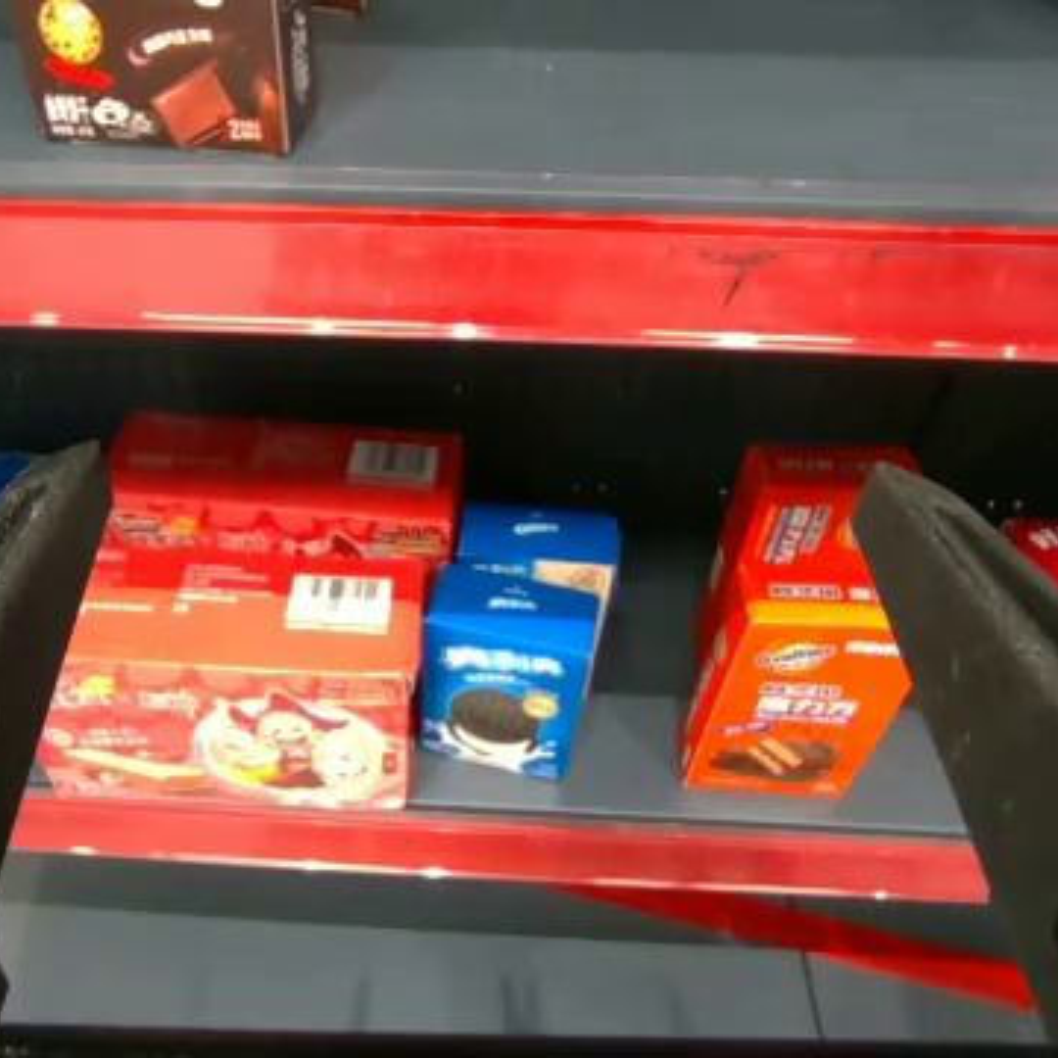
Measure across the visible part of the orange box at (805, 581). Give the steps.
Real span ≈ 20.9 cm
Edge pixels: (790, 790), (815, 447)
Span in the image = √((815 - 790)² + (790 - 447)²) = 344 px
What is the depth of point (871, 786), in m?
0.613
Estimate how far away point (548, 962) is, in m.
0.900
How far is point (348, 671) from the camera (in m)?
0.497
